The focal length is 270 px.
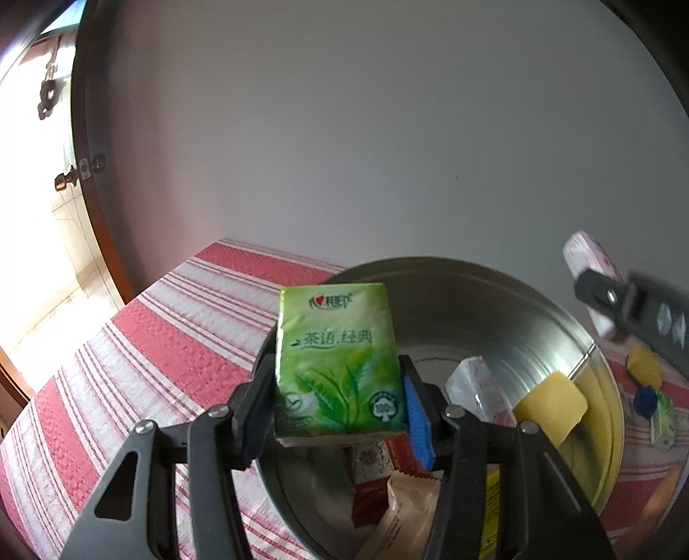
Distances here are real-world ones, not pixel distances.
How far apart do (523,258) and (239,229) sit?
1.360ft

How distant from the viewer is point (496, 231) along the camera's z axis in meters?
0.248

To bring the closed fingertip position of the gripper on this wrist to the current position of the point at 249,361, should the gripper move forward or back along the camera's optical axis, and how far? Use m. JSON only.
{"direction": "forward", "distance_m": 0.096}

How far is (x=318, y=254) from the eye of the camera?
37.2 cm

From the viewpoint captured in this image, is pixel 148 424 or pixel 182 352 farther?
pixel 182 352

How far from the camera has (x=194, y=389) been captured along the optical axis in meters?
0.197

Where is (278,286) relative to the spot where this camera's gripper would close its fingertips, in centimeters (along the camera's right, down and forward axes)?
(-7.1, -4.4, 18.9)

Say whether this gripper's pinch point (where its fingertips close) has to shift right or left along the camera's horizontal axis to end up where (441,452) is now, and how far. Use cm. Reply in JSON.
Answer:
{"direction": "right", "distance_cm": 3.0}

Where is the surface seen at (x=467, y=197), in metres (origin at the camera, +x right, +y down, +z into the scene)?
(0.138, -0.102, 0.244)

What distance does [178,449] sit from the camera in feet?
0.200

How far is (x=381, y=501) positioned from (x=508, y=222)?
280mm

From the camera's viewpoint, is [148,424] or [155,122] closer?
[148,424]

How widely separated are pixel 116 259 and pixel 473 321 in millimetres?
825

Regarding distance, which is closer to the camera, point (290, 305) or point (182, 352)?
point (290, 305)

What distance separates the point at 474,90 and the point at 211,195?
41.3 cm

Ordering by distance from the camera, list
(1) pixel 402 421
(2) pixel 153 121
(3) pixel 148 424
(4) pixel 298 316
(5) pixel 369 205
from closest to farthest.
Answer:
(3) pixel 148 424, (1) pixel 402 421, (4) pixel 298 316, (5) pixel 369 205, (2) pixel 153 121

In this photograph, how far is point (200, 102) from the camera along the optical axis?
0.293 meters

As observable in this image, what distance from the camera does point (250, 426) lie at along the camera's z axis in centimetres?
7.3

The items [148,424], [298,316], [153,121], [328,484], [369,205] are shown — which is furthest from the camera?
[153,121]

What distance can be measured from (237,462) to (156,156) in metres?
0.577

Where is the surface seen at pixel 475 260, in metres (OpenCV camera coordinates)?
(0.162, -0.039, 0.279)

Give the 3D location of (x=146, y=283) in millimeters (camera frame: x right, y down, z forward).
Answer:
(-625, -35, 703)

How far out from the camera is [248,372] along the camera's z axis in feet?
0.709

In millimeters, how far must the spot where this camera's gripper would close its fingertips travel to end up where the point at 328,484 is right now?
81

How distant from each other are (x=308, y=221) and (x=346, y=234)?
0.055m

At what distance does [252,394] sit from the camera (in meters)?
0.083

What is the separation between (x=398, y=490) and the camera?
104 mm
